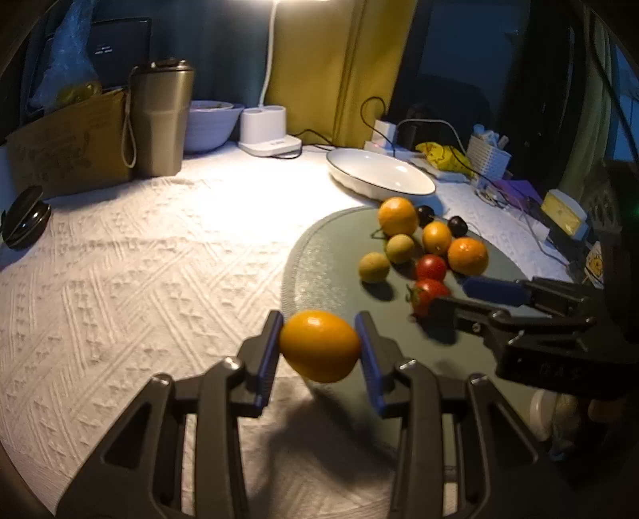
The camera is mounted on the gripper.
1. If the photo were rotated 180 degrees, would the orange fruit at x=318, y=343 be to the left or right of the red cherry tomato at x=431, y=267?
right
2. Seen from behind a backlit sign showing this photo, does the red cherry tomato at x=431, y=267 appear to the left or right of the orange fruit at x=318, y=343?
left
